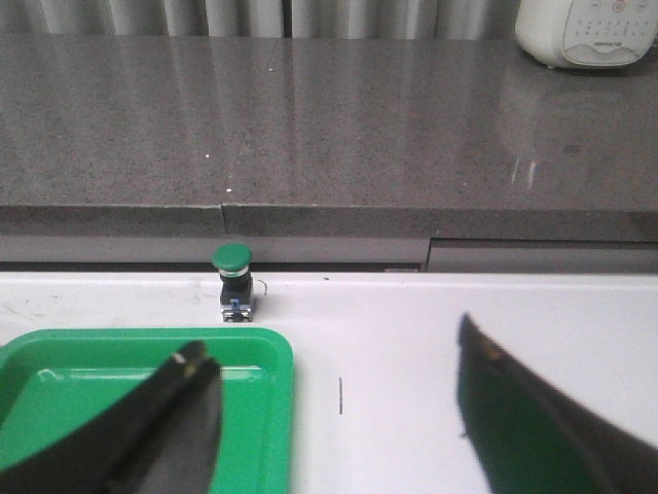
<question>Relative to the gripper, how far over to the left or right is the green tray at (63, 376)? Tell me briefly.</question>
<answer>From here, 9.5 inches to the left.</answer>
<question>How far laterally do the gripper fingers have to travel to be aligned with the green button at (231, 257)? Tell me briefly.</question>
<answer>3.8 inches to the left, more or less.</answer>
<question>How much more must the gripper move forward for its fingers to be level with the green tray at (63, 376)? Tell me briefly.</question>
<answer>11.3 inches or so.</answer>
<question>Along the approach vector, what's the offset from the TCP to the green button at (231, 257)? Tell me briefly.</question>
<answer>Something like 13.8 inches.</answer>
